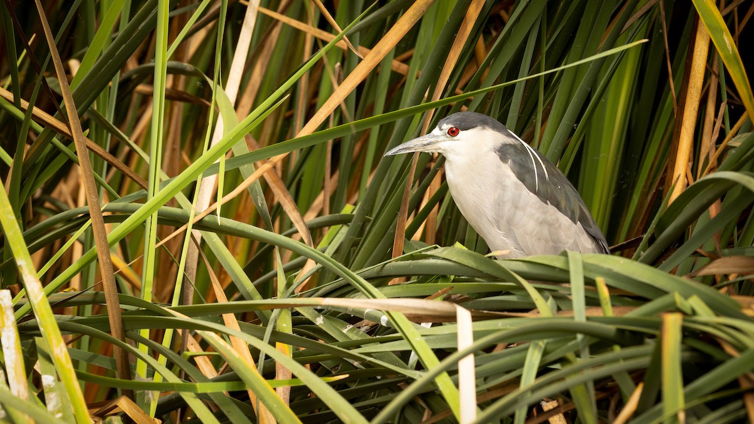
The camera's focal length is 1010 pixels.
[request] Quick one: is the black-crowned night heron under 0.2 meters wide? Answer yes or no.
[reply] yes
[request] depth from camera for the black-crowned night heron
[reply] 1.39 meters
